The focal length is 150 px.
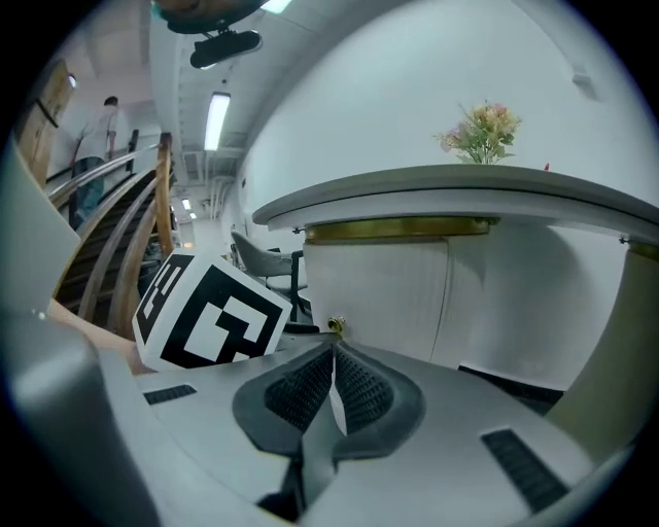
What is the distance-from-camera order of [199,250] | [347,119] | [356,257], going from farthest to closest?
[347,119] > [356,257] > [199,250]

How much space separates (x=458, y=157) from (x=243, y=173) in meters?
3.267

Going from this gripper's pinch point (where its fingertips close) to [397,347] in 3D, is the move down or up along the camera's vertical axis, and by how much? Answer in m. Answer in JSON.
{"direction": "down", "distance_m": 0.072}

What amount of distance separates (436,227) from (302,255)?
76.4 centimetres

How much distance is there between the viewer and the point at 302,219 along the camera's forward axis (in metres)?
0.165

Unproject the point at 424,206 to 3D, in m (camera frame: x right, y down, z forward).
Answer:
(0.070, -0.043, 0.105)

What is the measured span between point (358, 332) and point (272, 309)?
16.6 cm

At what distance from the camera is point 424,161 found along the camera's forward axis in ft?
1.708

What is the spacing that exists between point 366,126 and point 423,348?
97.3 centimetres

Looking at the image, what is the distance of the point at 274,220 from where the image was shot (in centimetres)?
20.7

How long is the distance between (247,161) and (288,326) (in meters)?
3.051

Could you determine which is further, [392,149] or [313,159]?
[313,159]

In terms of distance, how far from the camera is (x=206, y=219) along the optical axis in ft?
11.771

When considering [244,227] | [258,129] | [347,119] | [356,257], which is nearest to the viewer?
[356,257]

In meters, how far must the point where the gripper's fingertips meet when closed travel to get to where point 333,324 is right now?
0.124

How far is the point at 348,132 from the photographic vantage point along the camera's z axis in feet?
2.454

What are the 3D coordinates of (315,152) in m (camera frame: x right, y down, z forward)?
(-0.119, -0.799, 0.987)

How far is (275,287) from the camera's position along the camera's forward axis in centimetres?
97.0

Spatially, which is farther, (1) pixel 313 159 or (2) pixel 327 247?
(1) pixel 313 159

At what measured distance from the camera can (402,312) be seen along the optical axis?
191 millimetres

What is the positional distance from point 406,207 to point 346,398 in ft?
0.465

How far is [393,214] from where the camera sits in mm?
127

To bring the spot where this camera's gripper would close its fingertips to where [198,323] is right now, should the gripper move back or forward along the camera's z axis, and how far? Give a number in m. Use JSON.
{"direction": "back", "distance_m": 0.047}

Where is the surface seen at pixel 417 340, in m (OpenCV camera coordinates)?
(0.125, 0.112, 0.199)

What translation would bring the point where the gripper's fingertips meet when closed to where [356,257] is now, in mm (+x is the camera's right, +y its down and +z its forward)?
(38, -60, 89)

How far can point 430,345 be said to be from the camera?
202 millimetres
